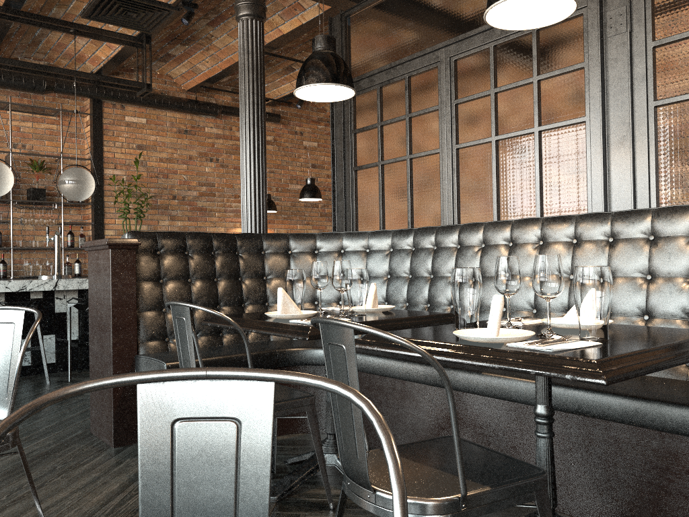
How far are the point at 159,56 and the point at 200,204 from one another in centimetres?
206

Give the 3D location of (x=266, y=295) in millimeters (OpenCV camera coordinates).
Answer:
(-517, 242, 3938)

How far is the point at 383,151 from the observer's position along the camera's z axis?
4.60 metres

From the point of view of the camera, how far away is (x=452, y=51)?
13.2ft

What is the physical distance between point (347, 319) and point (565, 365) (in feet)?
3.76

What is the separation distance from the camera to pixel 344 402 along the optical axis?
4.66ft

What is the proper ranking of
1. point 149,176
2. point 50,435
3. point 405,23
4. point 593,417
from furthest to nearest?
point 149,176
point 405,23
point 50,435
point 593,417

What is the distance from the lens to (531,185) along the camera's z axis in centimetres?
359

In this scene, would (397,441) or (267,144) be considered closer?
(397,441)

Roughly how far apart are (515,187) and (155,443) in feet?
10.8

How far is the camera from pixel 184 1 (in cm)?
559

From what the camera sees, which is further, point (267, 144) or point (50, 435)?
point (267, 144)

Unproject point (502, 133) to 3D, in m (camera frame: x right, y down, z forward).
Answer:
(0.99, -0.78, 3.75)

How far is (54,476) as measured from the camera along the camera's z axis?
2.85 meters

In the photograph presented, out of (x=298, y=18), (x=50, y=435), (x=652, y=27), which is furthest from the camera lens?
(x=298, y=18)

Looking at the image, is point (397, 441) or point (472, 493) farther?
point (397, 441)

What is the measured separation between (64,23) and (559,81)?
4.87m

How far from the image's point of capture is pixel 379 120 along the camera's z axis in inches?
182

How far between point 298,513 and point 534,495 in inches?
47.5

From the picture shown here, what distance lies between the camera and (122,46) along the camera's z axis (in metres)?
6.75

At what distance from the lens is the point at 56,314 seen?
573 centimetres

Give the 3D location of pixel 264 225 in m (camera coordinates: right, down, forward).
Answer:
(-0.61, -0.25, 4.56)

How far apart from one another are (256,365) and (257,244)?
956mm
